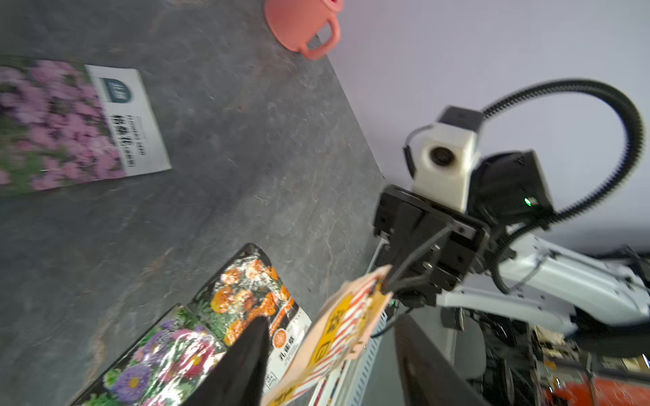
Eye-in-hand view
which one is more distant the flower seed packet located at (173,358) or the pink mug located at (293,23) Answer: Probably the pink mug.
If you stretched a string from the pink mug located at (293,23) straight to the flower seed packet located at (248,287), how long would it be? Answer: I'd say 0.431 metres.
